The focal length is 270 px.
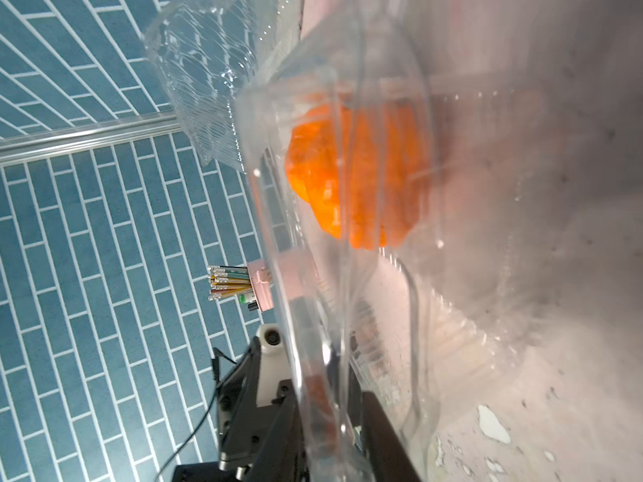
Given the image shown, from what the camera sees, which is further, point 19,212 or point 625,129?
point 19,212

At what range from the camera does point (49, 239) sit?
56.4 centimetres

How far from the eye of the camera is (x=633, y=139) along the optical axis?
0.062m

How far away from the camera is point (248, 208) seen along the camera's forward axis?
65.4cm

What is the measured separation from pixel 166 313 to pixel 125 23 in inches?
19.18

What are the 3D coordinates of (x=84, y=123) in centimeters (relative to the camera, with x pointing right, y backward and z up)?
(-49.1, -56.9, 22.6)

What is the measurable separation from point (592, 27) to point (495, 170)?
39mm

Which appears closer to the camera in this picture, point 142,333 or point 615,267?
point 615,267

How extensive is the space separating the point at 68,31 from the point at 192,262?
397 mm

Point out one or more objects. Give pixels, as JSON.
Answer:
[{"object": "oranges", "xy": [355, 174]}]

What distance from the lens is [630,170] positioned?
0.064 m

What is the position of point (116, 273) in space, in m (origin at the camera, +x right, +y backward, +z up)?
(-0.441, -0.582, -0.067)

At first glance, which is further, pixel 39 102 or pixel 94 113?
pixel 94 113

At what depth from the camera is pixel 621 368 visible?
2.95 inches

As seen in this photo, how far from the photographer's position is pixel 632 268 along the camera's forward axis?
0.068 metres

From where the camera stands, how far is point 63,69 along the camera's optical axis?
1.447ft

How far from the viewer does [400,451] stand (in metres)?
0.066

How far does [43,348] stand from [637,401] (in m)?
0.815
